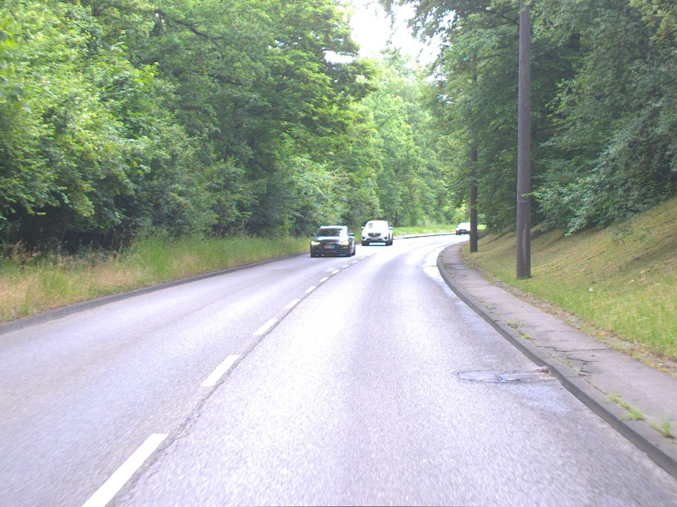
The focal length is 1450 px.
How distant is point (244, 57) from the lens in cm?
4630

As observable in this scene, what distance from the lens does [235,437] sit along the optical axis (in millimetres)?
10417

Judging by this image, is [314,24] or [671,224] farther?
[314,24]

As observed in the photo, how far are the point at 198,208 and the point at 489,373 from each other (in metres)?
31.4

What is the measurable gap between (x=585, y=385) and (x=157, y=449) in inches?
190

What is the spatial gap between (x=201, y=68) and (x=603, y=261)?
2140 cm

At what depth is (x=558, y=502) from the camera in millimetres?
8081

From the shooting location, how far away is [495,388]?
1368 cm

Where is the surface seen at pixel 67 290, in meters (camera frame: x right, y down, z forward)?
(-4.34, 0.58, 23.24)

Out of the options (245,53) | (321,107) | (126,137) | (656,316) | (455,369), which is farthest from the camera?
(321,107)

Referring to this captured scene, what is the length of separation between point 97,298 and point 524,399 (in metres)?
13.8

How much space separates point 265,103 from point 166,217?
1983 centimetres

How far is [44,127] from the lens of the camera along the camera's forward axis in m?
21.9

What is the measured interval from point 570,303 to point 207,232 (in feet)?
90.1

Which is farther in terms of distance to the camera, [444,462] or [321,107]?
[321,107]

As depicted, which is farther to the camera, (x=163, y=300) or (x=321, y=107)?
(x=321, y=107)

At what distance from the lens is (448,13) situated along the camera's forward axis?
169 ft

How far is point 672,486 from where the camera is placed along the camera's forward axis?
27.9ft

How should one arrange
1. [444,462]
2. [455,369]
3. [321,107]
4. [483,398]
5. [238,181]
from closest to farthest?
[444,462]
[483,398]
[455,369]
[238,181]
[321,107]

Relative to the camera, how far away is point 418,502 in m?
8.03

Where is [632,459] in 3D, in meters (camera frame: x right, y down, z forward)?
(1.94, 1.35, 9.55)

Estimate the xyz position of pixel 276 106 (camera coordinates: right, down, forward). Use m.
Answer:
(-2.66, -6.23, 61.67)

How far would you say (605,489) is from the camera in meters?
8.40
